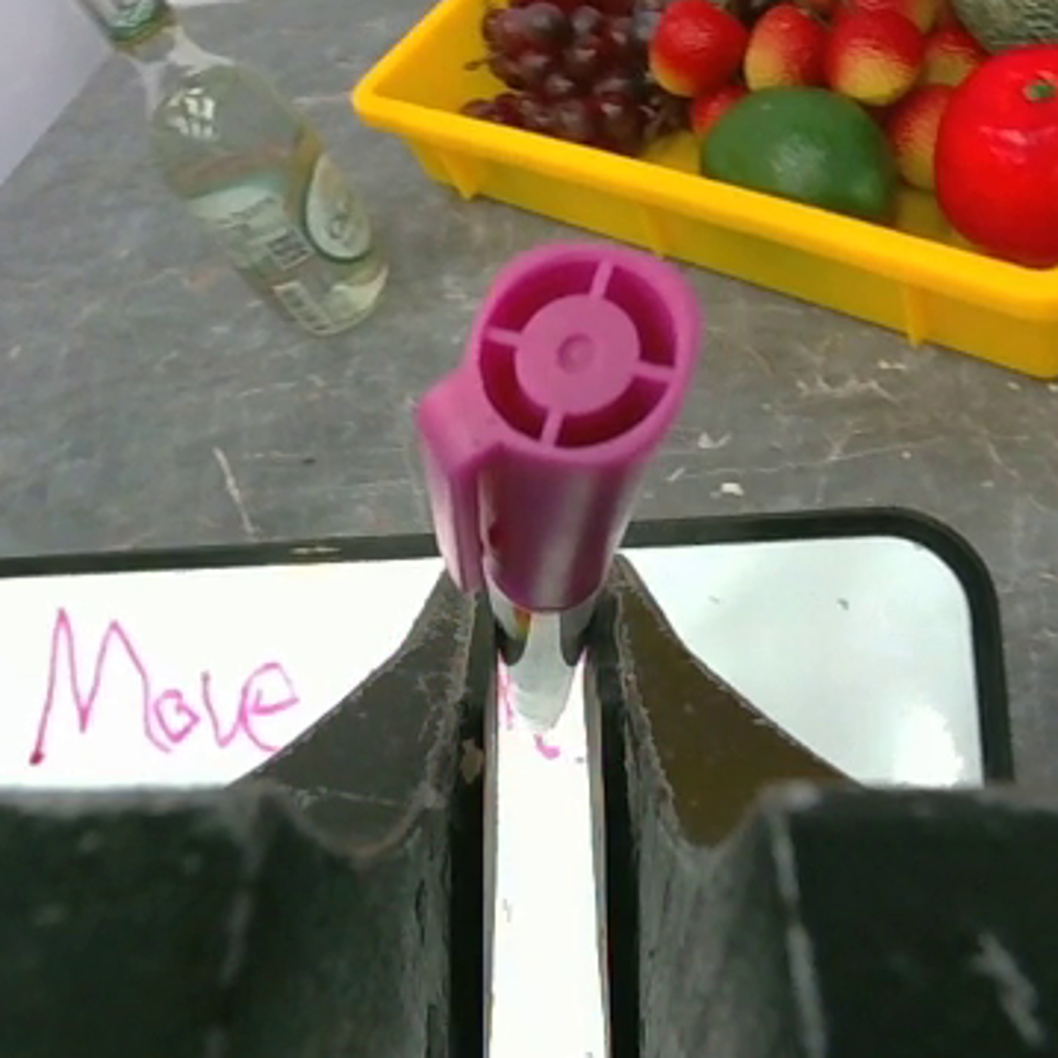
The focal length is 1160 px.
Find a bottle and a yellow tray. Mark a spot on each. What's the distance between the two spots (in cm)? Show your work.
Bottle: at (249, 166), depth ≈ 48.8 cm
Yellow tray: at (909, 278), depth ≈ 37.9 cm
Gap in the image plane ≈ 25.5 cm
Depth gap = 48.8 − 37.9 = 10.9 cm
Straight-line distance = √(gap in the image plane² + depth gap²) = √(25.5² + 10.9²) = 27.7 cm
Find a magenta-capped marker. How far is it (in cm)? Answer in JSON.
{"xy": [555, 411], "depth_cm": 5.9}
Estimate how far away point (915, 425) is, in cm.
40.8
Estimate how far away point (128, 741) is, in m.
0.297
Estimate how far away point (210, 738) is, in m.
0.287
